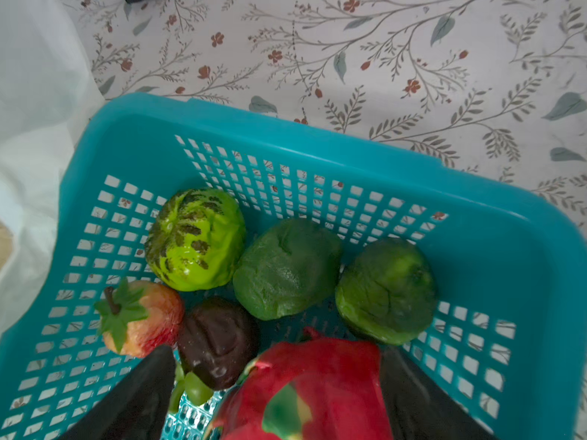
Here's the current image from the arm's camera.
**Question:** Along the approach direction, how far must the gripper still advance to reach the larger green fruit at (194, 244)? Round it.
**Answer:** 0.08 meters

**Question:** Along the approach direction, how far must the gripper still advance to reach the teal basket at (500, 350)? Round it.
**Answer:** 0.02 meters

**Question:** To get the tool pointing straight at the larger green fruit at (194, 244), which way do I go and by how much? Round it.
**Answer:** left 0.06 meters, then up 0.00 meters

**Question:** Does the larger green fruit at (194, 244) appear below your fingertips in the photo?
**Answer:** no

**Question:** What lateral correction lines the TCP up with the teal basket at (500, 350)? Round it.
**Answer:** right 0.10 meters

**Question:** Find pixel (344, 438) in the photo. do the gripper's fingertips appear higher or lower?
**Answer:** higher

